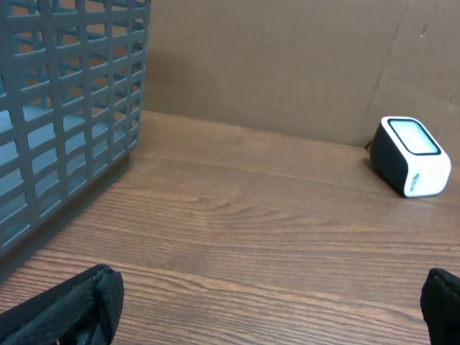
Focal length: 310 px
[request] How far should the hand move laterally to line up with the grey basket seen at 53,52, in cm? Answer in JSON. Count left as positive.
[reply] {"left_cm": 15.2}
[request] how far up or down should you move the gripper, in its own frame, to line up on the grey basket seen at 53,52, in cm? Answer in JSON. Positive means up.
[reply] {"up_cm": 5.3}
[request] How much more forward travel do the fingers need to be level with the grey basket seen at 53,52, in cm? Answer in JSON.
[reply] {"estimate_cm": 16.5}
